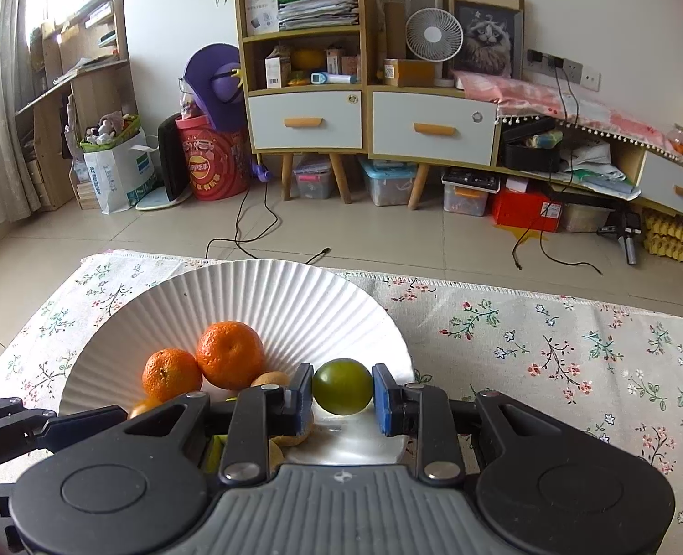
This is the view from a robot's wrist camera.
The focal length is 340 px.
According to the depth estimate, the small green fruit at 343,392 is thirteen centimetres from the camera.
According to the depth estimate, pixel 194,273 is twenty-four centimetres from the camera.
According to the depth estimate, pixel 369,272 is twenty-eight centimetres from the camera.
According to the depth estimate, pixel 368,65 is eighty-three centimetres from the camera.
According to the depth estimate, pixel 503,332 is twenty-three centimetres from the camera.
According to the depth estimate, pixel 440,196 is one hundred twelve centimetres from the camera.
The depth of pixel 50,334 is twenty-four centimetres.
